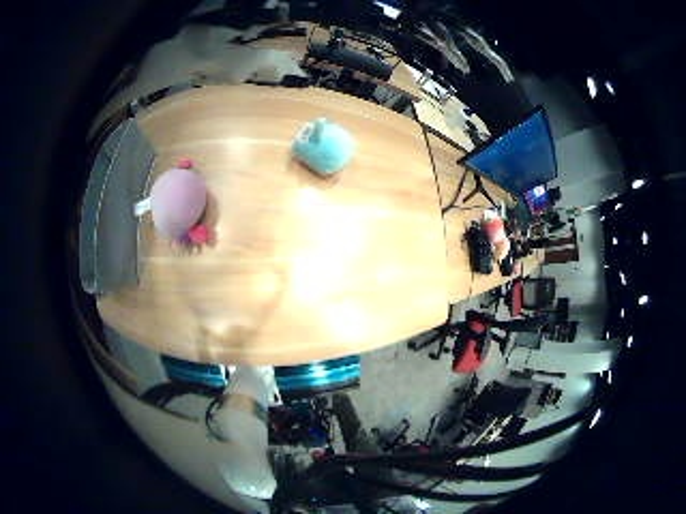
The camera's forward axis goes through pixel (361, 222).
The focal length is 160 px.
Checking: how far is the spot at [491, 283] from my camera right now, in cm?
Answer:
65.1 cm, roughly.
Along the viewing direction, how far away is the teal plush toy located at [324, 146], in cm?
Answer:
26.7 cm, roughly.
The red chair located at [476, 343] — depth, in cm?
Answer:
The camera is 71.3 cm from the red chair located at [476, 343].
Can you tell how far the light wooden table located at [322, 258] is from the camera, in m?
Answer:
Roughly 0.318 m from the viewpoint.
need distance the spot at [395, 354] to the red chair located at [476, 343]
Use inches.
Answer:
27.2 in or so.
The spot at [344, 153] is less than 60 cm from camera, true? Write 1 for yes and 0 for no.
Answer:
1
